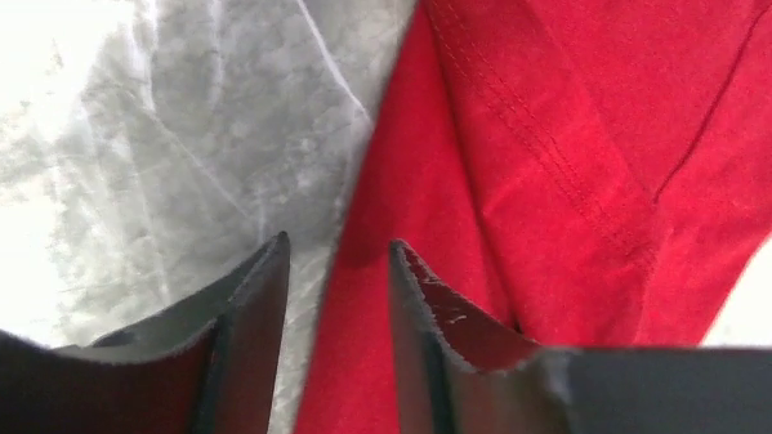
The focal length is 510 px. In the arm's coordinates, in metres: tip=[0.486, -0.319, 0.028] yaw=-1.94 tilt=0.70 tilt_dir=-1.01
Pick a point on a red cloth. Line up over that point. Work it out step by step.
Red cloth: pixel (570, 159)
Spot straight below the gripper: (326, 237)
Offset right in the image ≈ 0.092 m
Offset up in the image ≈ 0.016 m
Image right, in the arm's axes = (cos(yaw), sin(yaw)) = (cos(-1.94), sin(-1.94)) = (-0.361, -0.933)
Image up, in the arm's axes = (-sin(yaw), cos(yaw)) = (0.933, -0.361)
Move = offset right × image right + offset up × image up = 0.092 × (-0.361, -0.933) + 0.016 × (0.933, -0.361) = (-0.018, -0.092) m
Goal = tip + move = (0.486, -0.319) + (-0.018, -0.092) = (0.468, -0.411) m
Length of the move = √((-0.018)² + (-0.092)²) = 0.094 m
Lined up already (within 0.02 m)? 0.094 ≥ 0.02, so no
